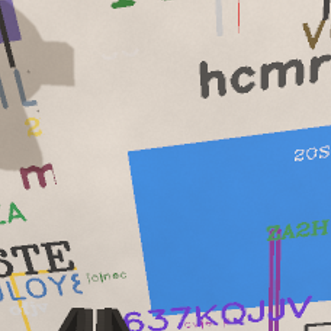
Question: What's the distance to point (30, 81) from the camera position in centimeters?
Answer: Its depth is about 18.0 cm.

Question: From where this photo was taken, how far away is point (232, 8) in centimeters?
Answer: Around 17.4 cm.

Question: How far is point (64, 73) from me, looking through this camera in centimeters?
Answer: Its depth is about 17.9 cm.

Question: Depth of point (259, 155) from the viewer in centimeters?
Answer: Close to 19.8 cm.

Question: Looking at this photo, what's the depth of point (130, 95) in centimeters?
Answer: Approximately 18.4 cm.

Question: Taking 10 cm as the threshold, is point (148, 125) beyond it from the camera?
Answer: Yes

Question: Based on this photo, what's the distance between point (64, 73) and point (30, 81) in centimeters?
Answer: Best guess: 1.1 cm.

